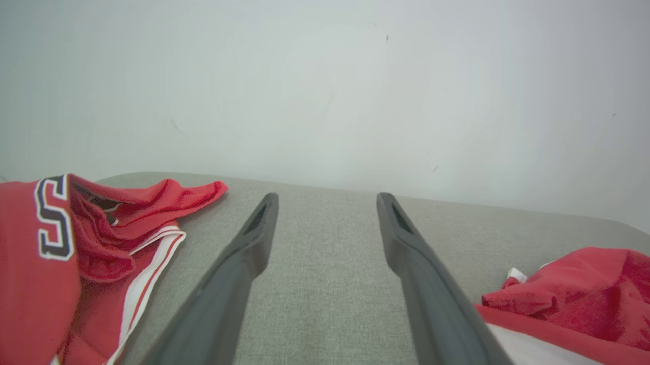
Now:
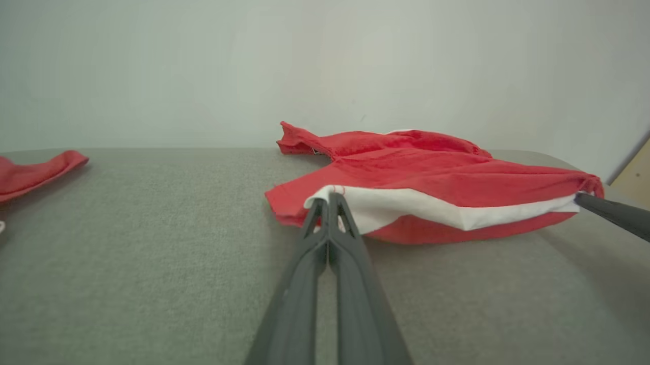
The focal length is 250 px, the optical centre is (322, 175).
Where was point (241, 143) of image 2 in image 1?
[324, 181]
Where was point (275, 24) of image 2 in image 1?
[370, 87]
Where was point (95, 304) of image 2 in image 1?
[251, 304]
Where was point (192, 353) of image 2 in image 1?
[320, 354]
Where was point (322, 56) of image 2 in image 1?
[407, 114]
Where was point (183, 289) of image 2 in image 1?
[308, 305]
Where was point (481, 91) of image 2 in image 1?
[565, 154]
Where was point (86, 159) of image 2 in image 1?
[227, 188]
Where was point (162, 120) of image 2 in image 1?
[267, 156]
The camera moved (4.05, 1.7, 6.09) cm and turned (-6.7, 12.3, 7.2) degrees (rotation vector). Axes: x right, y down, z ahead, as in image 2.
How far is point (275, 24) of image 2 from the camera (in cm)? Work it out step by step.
Match in image 1: (370, 87)
Lens distortion: small
Corrected for the turn = (370, 87) rotated by (6.7, -12.3, -7.2) degrees = (303, 52)
Parallax in x = 303 - 275 = 28 px
Pixels from centre = 303 - 322 = -19 px
Depth = (focal length * move right - pixels from centre * move ahead) / parallax = (250 * 4.05 - (-19) * 6.09) / 28 = (1012.5 - (-115.71)) / 28 = 1128.21 / 28 = 40.3 cm
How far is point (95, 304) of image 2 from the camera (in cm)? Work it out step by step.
Match in image 1: (251, 304)
Lens distortion: too large to triangulate
Depth by eye ≈ 13.4 cm
